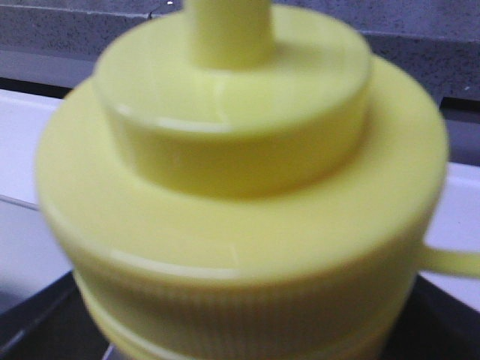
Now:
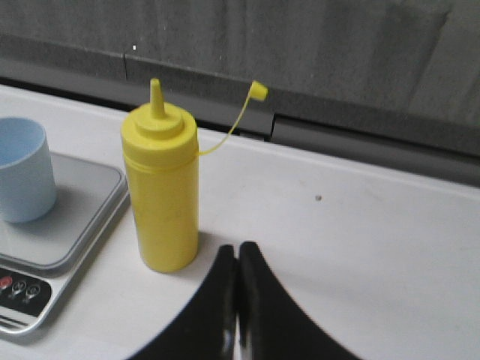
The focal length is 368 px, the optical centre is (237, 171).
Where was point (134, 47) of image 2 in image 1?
[170, 1]
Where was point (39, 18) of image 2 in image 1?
out of view
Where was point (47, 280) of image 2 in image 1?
out of view
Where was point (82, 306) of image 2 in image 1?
out of view
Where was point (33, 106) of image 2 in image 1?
[25, 117]
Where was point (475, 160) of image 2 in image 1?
out of view
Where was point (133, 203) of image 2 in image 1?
out of view
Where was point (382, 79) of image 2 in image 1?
out of view
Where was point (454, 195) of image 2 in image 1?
out of view
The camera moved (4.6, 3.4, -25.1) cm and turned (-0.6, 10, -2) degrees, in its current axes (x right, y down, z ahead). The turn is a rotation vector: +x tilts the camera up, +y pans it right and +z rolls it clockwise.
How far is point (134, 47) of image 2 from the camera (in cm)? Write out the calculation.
In image 1: (170, 1)
Lens distortion: small
Without the rotation = (170, 1) rotated by (0.6, -10, 2) degrees = (107, -15)
Shift in y = -15 − 47 = -62 px
Pixels from centre = -15 − 171 = -186 px
Depth = (focal length × move down − pixels from centre × move ahead) / shift = (368 × 3.4 − (-186) × (-25.1)) / (-62) = (1251.2 − 4668.6) / (-62) = -3417.4 / (-62) = 55.1 cm
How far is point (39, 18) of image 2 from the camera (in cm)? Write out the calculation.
In image 1: out of view, so can't triangulate
Depth ≈ 59.8 cm
